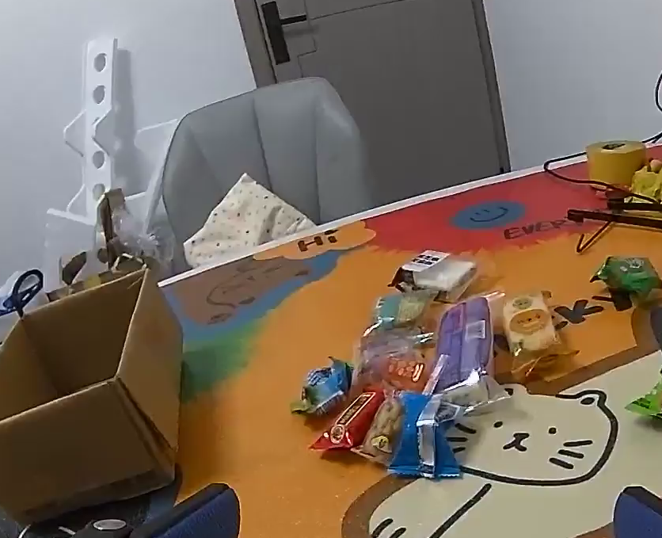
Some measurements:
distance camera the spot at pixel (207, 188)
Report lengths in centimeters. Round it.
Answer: 134 cm
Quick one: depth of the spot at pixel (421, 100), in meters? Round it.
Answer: 2.19 m
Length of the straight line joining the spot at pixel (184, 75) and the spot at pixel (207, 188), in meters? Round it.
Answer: 0.92 m
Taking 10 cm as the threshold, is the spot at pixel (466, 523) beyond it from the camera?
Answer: Yes
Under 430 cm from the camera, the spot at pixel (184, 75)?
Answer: Yes
